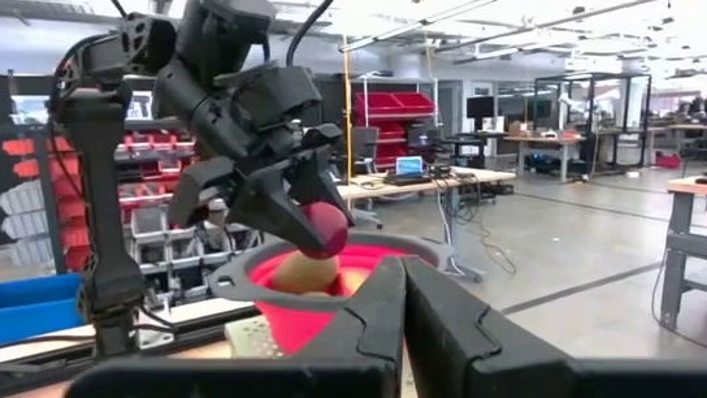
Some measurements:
Q: What's the distance from my viewpoint to the olive-brown fruit at [298, 272] in metres?
A: 0.42 metres
Q: depth from camera for the point at [510, 158]
Report lengths in metres.
A: 6.38 metres
Q: At what distance from the camera does the point at [563, 251] appear in metres?
A: 3.67 metres
Q: How far is the point at [230, 51] from me, looking through this camera in metres?
A: 0.34 metres
Q: distance the point at [563, 251] and the olive-brown fruit at [298, 272]
Report lengths in metres.
A: 3.79 metres
